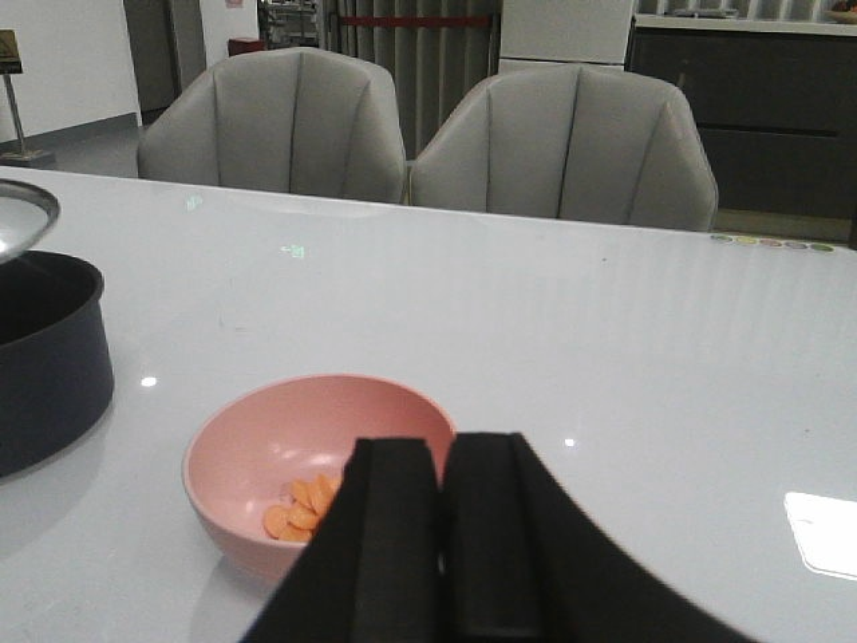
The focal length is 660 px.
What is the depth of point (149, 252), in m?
0.725
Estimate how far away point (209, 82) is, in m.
1.203
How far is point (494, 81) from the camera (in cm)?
114.5
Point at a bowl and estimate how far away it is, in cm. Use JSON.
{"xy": [289, 429], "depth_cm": 40.1}
